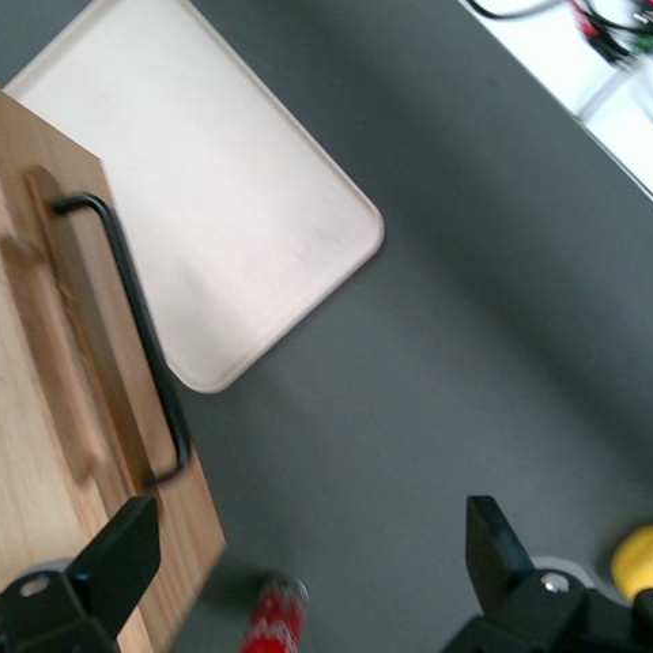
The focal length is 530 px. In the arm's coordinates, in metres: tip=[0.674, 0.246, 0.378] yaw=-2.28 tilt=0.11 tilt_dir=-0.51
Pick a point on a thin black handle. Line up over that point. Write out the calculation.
Thin black handle: at (63, 204)
Going straight down, the gripper lands at: (341, 368)
Gap right in the picture ≈ -0.130 m
Gap up in the picture ≈ 0.115 m
Picture right, in the arm's axes = (cos(yaw), sin(yaw)) = (cos(-2.28), sin(-2.28)) = (-0.651, -0.759)
Picture up, in the arm's axes = (-sin(yaw), cos(yaw)) = (0.759, -0.651)
Move = gap right × picture right + gap up × picture up = -0.130 × (-0.651, -0.759) + 0.115 × (0.759, -0.651) = (0.172, 0.024) m
Target = tip + move = (0.674, 0.246) + (0.172, 0.024) = (0.846, 0.270) m
Distance to move = √(0.172² + 0.024²) = 0.174 m
Lined up before the move (within 0.02 m)? 0.174 ≥ 0.02, so no
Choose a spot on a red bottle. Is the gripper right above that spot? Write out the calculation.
Red bottle: at (276, 622)
Going straight down, the gripper lands at: (341, 368)
Gap right in the picture ≈ -0.063 m
Gap up in the picture ≈ -0.228 m
Picture right, in the arm's axes = (cos(yaw), sin(yaw)) = (cos(-2.28), sin(-2.28)) = (-0.651, -0.759)
Picture up, in the arm's axes = (-sin(yaw), cos(yaw)) = (0.759, -0.651)
Move = gap right × picture right + gap up × picture up = -0.063 × (-0.651, -0.759) + (-0.228) × (0.759, -0.651) = (-0.132, 0.196) m
Target = tip + move = (0.674, 0.246) + (-0.132, 0.196) = (0.542, 0.442) m
Distance to move = √((-0.132)² + 0.196²) = 0.236 m
Lined up (within 0.02 m)? 0.236 ≥ 0.02, so no
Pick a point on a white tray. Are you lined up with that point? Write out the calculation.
White tray: at (246, 225)
Going straight down, the gripper lands at: (341, 368)
Gap right in the picture ≈ -0.095 m
Gap up in the picture ≈ 0.153 m
Picture right, in the arm's axes = (cos(yaw), sin(yaw)) = (cos(-2.28), sin(-2.28)) = (-0.651, -0.759)
Picture up, in the arm's axes = (-sin(yaw), cos(yaw)) = (0.759, -0.651)
Move = gap right × picture right + gap up × picture up = -0.095 × (-0.651, -0.759) + 0.153 × (0.759, -0.651) = (0.178, -0.027) m
Target = tip + move = (0.674, 0.246) + (0.178, -0.027) = (0.852, 0.219) m
Distance to move = √(0.178² + (-0.027)²) = 0.180 m
Lined up (within 0.02 m)? 0.180 ≥ 0.02, so no
